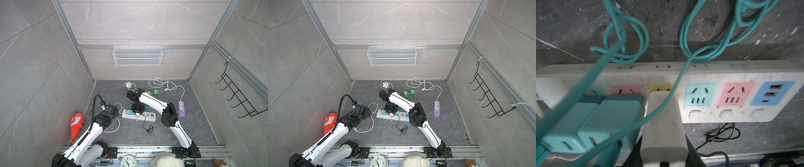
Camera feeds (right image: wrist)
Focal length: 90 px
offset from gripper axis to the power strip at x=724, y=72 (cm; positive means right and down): [6.4, -5.3]
